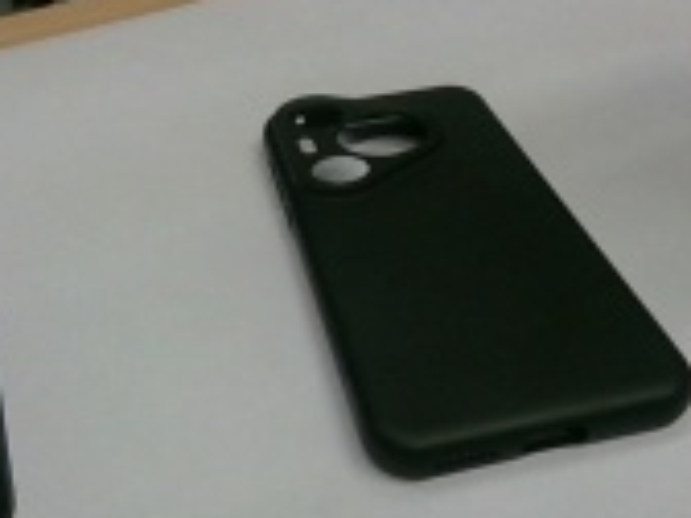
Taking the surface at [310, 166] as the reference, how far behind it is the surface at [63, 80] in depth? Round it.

around 9cm

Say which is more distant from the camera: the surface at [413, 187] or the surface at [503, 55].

the surface at [503, 55]

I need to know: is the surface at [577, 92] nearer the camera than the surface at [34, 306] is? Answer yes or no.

no

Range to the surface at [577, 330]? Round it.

around 21cm

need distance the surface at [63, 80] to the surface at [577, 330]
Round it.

around 25cm

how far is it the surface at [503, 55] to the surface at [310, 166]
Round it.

around 13cm

